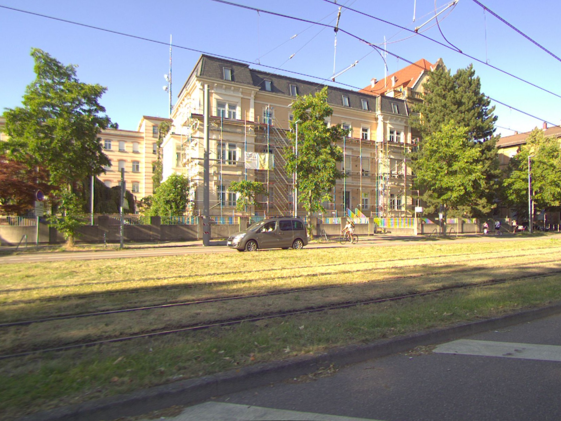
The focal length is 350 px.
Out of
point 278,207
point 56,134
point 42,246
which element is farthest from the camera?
point 278,207

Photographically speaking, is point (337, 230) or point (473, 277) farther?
point (337, 230)

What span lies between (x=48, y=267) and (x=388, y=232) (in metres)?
34.5

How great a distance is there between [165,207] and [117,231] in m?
8.83

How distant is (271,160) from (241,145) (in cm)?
354

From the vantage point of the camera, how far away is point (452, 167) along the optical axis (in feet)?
105

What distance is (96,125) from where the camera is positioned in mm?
19861

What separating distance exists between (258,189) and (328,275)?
23766mm

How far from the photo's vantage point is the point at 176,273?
30.6 ft

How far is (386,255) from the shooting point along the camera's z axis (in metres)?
14.3

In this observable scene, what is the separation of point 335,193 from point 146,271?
35.6 m

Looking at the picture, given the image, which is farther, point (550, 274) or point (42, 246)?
point (42, 246)

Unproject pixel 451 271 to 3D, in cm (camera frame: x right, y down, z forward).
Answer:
(506, 172, 1014)

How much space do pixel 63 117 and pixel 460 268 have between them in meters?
18.9

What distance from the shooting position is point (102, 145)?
67.6ft

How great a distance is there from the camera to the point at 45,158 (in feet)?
62.7

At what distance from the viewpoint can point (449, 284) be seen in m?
7.72

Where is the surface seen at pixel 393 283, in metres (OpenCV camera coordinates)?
(2.63, 1.62, 7.95)

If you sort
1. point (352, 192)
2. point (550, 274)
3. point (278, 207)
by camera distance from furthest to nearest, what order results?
point (352, 192)
point (278, 207)
point (550, 274)

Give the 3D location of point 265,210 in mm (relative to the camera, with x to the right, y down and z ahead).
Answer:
(-1680, -9, 39420)

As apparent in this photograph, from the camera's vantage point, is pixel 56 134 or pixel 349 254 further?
pixel 56 134

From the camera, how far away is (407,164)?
44978mm

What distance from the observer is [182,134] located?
38.4m
